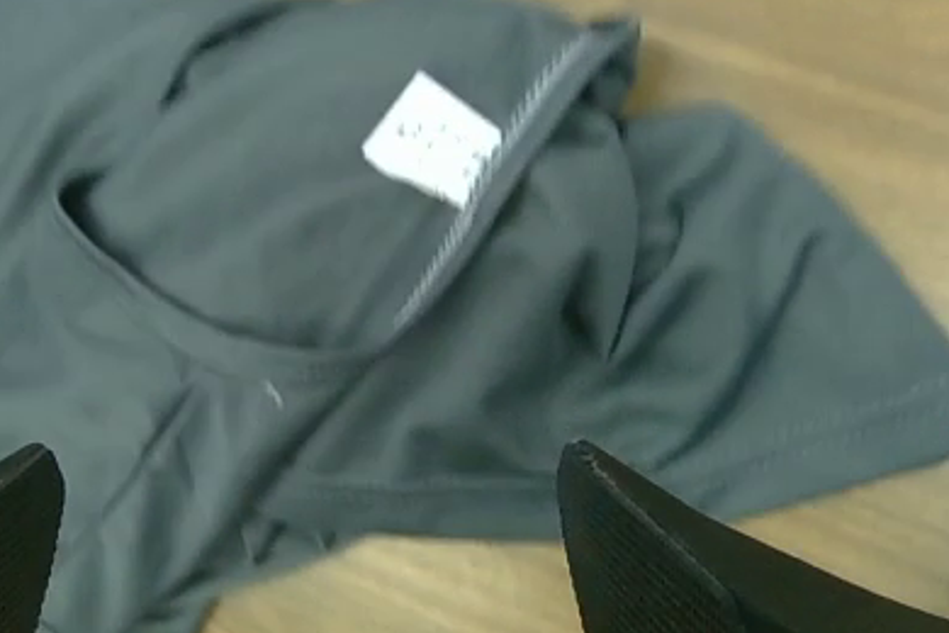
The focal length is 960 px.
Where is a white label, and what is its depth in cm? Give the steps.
Position in the image: (429, 139)
Opposite edges: (409, 181), (465, 104)
Apparent size = sqrt((465 - 409)^2 + (181 - 104)^2) = 95 px
Actual size: about 2.4 cm
Distance = focal length * actual size / apparent size = 960 * 2.4 / 95 = 24.3 cm
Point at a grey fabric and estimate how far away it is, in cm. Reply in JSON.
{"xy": [122, 249], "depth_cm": 29.3}
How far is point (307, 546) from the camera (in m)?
0.306
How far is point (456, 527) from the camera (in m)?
0.283
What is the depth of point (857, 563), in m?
0.246
